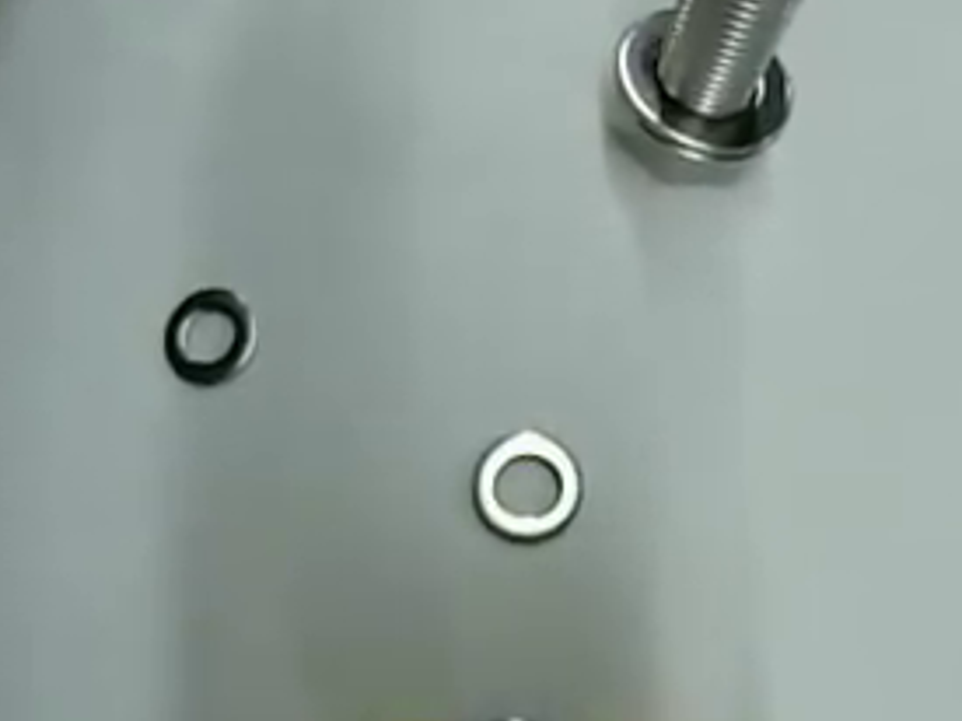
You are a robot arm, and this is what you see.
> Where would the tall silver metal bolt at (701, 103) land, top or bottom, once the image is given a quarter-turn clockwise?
bottom
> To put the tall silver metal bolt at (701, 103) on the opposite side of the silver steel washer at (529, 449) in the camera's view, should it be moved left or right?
left
